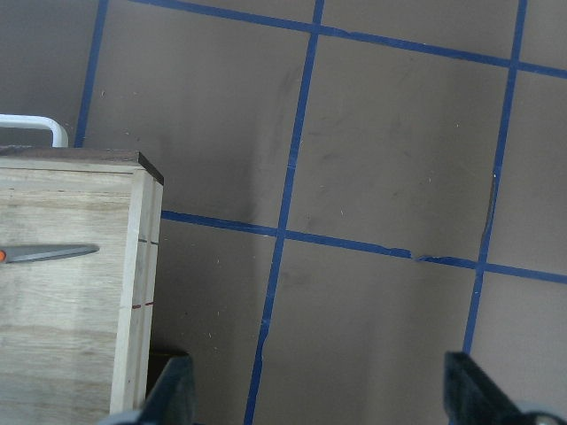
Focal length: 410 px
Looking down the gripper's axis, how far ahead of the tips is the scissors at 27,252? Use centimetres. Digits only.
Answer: 19.6
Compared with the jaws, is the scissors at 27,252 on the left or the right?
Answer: left
